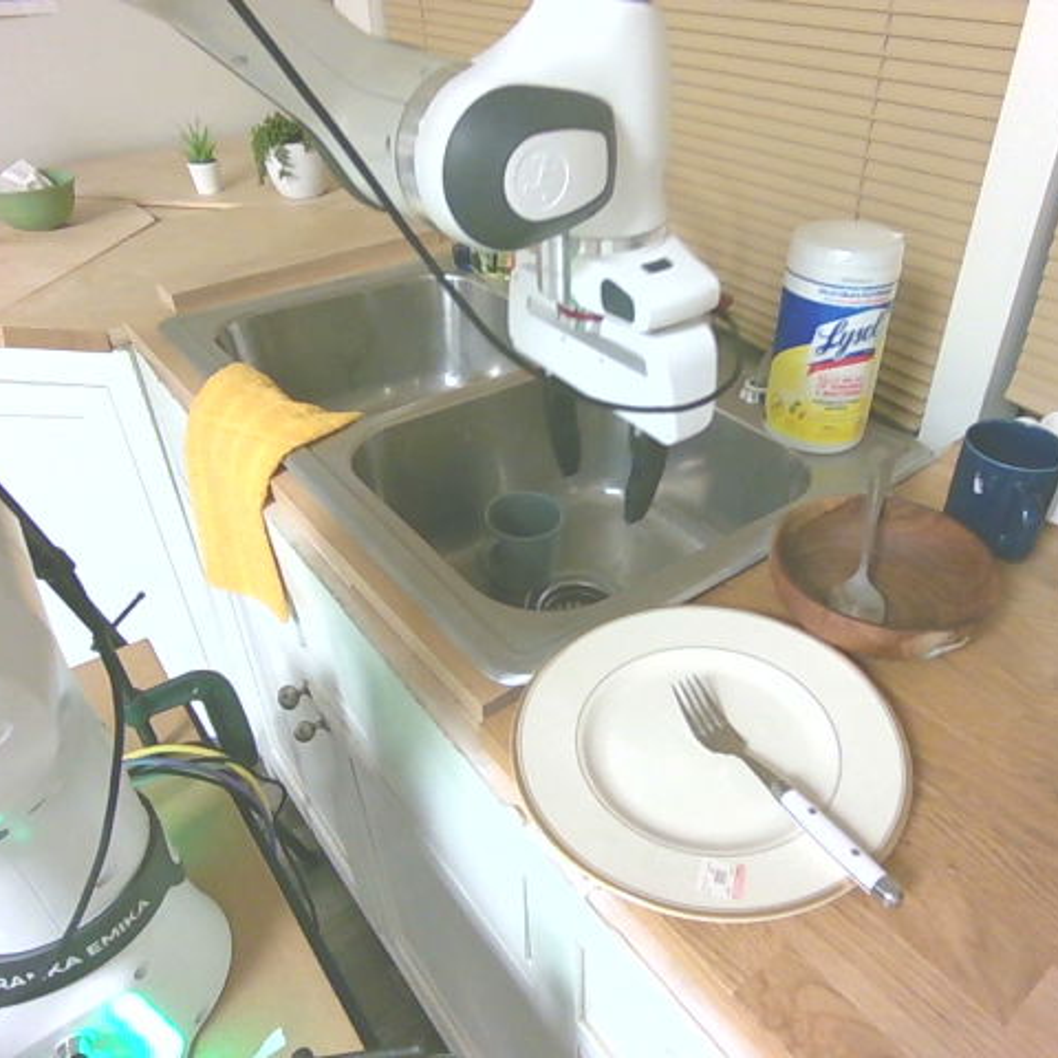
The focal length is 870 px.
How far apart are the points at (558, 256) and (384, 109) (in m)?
0.132
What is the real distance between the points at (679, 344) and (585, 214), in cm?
9.9
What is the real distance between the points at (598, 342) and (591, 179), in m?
0.137
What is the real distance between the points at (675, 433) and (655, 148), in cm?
17.1
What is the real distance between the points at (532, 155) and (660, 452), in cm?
24.0
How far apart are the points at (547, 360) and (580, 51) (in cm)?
23.2
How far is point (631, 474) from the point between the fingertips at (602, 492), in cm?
6.7
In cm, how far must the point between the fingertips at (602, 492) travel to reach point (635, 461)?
8.0
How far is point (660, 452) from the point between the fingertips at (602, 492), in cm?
8.6
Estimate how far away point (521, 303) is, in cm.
65.6
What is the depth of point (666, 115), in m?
0.511
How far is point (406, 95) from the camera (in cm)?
46.6
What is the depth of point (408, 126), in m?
0.459
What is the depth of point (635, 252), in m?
0.540
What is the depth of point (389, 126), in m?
0.473
